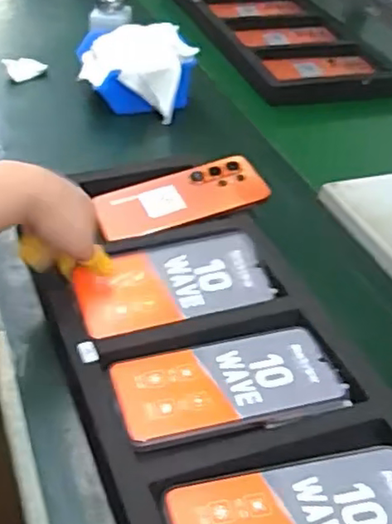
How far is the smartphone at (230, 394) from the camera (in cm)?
46.1
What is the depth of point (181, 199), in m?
0.619
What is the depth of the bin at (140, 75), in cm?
80.5
